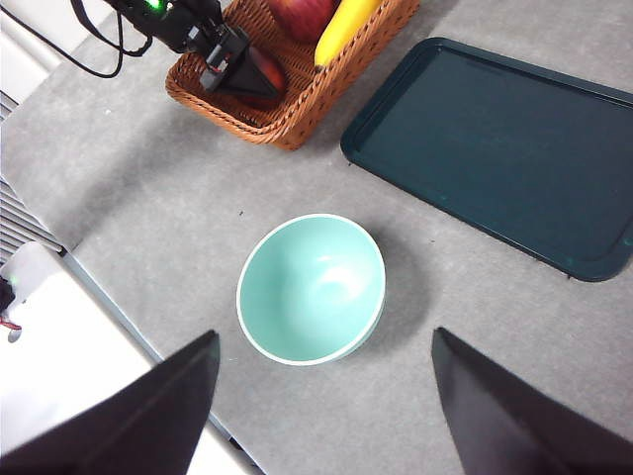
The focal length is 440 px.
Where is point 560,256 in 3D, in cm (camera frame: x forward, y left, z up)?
(33.2, -17.5, -1.5)

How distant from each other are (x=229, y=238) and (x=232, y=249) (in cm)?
1.3

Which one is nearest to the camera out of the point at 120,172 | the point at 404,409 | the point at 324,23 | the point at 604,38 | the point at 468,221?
the point at 404,409

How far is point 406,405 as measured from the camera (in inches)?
12.94

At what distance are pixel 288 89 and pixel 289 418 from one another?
345 mm

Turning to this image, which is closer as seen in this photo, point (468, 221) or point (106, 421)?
point (106, 421)

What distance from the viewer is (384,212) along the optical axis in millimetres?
405

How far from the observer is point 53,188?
0.580 m

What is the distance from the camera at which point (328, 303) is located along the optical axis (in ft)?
1.248

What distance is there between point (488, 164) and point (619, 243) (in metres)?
0.117

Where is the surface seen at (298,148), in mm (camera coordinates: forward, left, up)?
(472, 28, 92)

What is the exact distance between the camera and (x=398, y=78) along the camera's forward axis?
0.461 m

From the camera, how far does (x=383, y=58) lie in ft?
1.600

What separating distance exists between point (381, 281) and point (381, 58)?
11.25 inches

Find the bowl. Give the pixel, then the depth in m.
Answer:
(312, 289), 0.388 m

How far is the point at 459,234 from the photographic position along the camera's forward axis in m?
0.372

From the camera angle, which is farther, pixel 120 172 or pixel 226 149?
pixel 120 172

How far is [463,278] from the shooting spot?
35.5 cm
